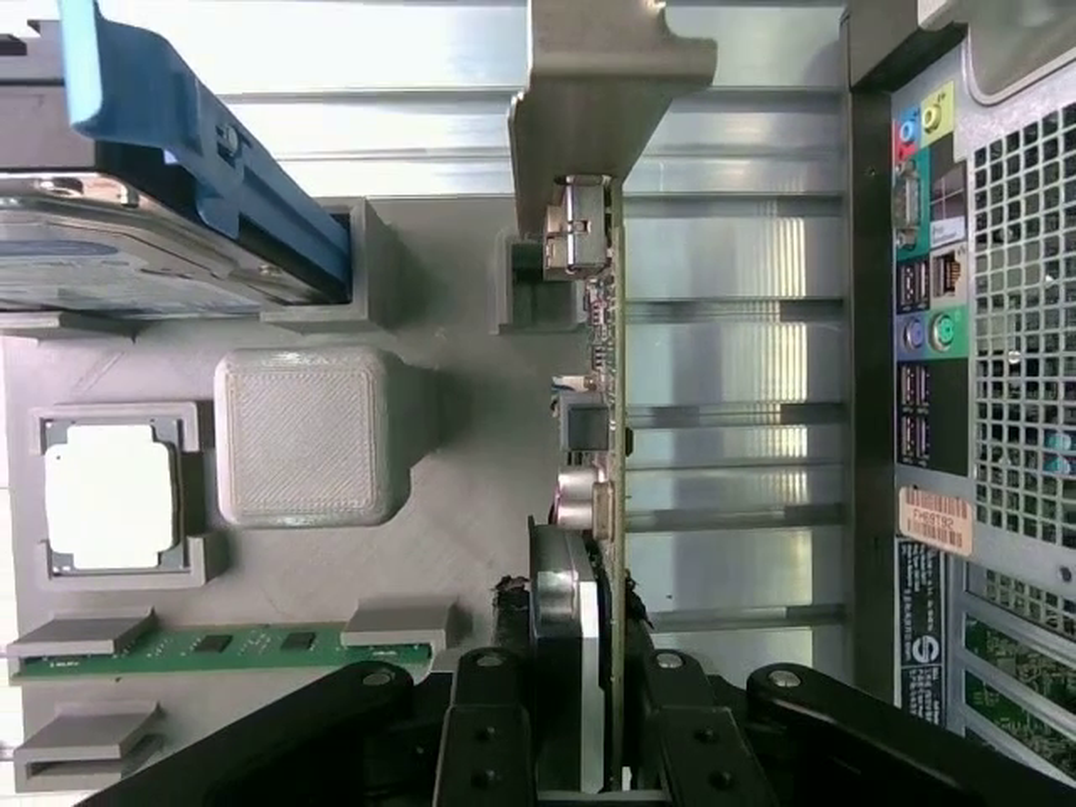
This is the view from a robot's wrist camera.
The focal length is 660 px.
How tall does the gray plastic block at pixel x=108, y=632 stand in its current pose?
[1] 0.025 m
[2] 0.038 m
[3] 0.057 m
1
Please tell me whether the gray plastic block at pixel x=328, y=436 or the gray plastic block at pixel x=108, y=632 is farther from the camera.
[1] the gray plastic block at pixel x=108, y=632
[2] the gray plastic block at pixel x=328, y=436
1
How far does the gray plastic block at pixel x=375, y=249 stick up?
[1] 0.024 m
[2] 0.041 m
2
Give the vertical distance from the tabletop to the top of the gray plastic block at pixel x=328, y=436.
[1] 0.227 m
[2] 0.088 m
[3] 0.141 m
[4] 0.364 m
3
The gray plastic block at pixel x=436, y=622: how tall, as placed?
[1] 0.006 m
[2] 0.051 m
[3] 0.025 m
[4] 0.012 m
3
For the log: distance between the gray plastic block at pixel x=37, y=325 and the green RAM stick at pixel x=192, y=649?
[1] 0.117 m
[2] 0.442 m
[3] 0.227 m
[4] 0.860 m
1
